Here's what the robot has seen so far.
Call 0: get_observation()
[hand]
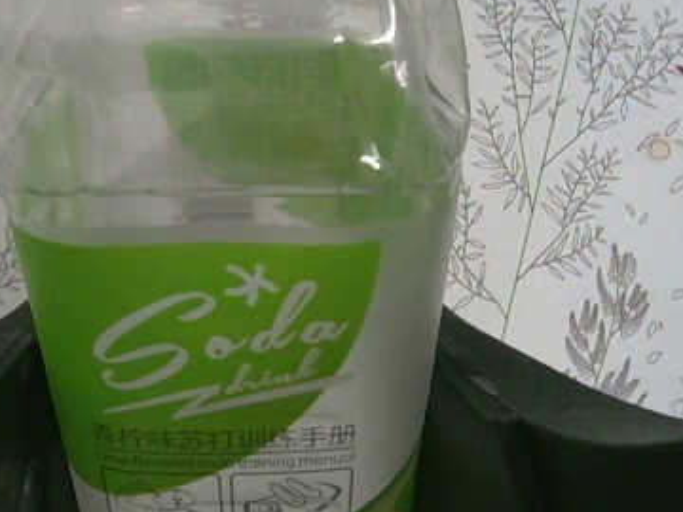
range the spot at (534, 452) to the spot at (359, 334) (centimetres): 2.5
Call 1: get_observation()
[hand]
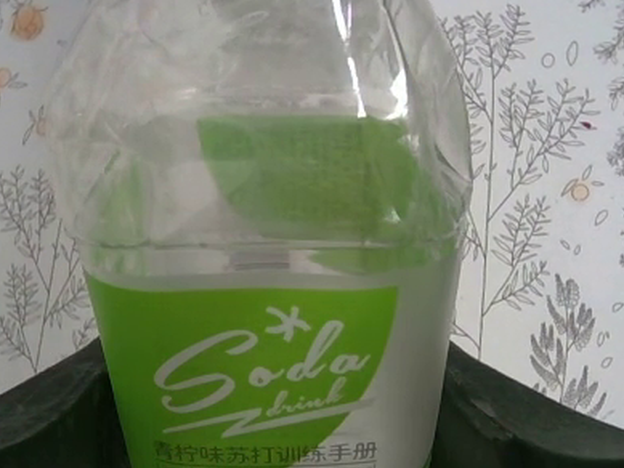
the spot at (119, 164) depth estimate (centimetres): 7.7
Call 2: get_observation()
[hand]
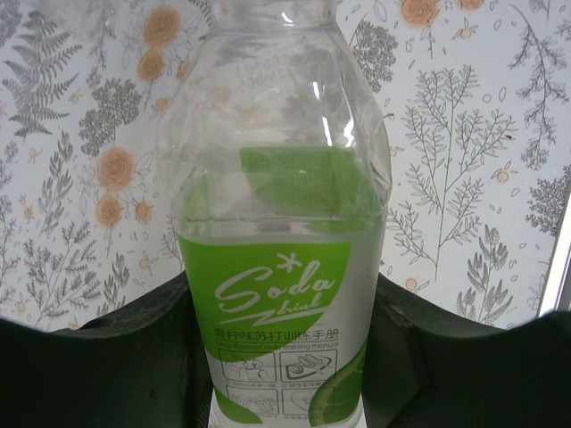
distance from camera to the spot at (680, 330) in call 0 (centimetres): 29.5
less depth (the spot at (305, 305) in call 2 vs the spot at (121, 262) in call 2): spot at (305, 305) in call 2
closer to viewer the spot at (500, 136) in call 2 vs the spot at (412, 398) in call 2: spot at (412, 398) in call 2
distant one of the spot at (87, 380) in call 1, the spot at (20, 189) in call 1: spot at (20, 189) in call 1
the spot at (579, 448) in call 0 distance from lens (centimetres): 6.0
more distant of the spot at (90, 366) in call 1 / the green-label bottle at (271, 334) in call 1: spot at (90, 366) in call 1
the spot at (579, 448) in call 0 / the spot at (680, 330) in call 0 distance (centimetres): 25.7
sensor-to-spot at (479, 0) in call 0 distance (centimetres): 28.3
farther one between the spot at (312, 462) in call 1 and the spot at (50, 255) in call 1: spot at (50, 255) in call 1
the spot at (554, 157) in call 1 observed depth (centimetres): 29.3
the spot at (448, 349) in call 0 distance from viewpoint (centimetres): 10.1
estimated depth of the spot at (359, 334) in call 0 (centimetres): 8.6
